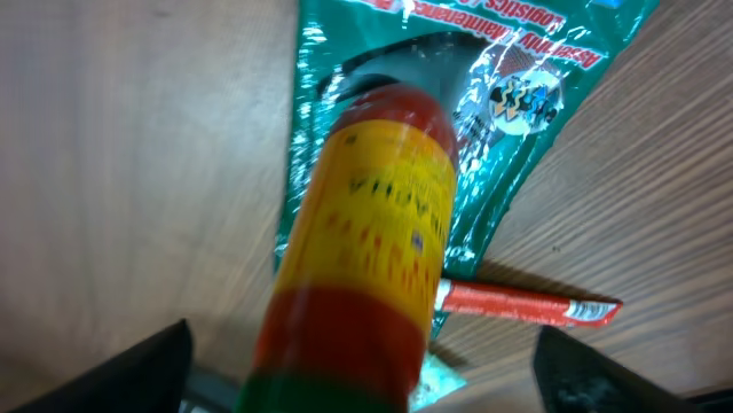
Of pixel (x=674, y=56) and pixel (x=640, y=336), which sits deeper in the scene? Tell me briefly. Probably pixel (x=640, y=336).
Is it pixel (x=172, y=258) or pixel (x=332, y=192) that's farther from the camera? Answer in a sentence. It's pixel (x=172, y=258).
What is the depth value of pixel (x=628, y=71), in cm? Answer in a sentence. It's about 15.9 cm away.
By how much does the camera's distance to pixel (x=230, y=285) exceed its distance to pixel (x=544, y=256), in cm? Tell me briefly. Roughly 10.0 cm farther from the camera.
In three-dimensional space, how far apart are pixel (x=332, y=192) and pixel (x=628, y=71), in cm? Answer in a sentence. They're about 14.5 cm apart.
